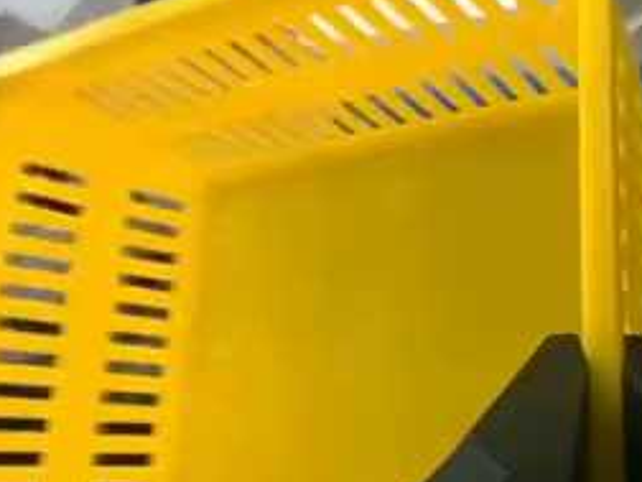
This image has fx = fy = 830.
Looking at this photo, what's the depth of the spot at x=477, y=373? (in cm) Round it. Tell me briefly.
Its depth is about 17 cm.
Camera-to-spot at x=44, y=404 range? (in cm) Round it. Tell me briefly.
Approximately 20 cm.
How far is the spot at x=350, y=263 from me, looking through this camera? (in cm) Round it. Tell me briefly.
Somewhere near 20 cm.
